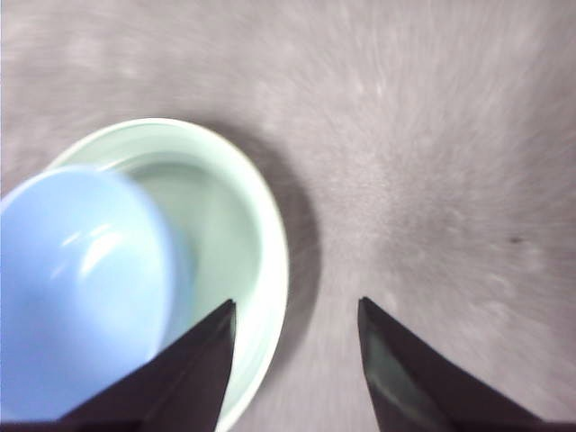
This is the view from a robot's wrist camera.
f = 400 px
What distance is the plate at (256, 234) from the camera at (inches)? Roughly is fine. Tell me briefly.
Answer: Seen from the camera, the plate at (256, 234) lies at a depth of 9 inches.
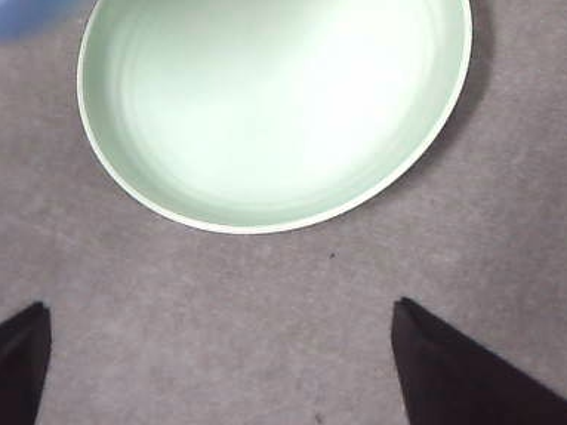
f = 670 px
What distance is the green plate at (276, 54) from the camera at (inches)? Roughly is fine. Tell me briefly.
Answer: Seen from the camera, the green plate at (276, 54) lies at a depth of 14 inches.
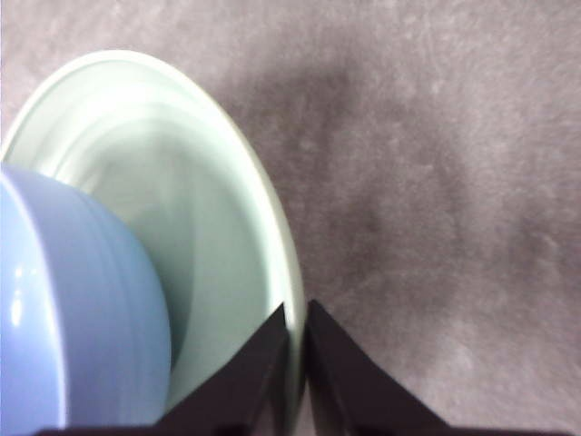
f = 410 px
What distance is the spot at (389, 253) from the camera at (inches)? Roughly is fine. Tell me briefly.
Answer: Seen from the camera, the spot at (389, 253) lies at a depth of 7 inches.
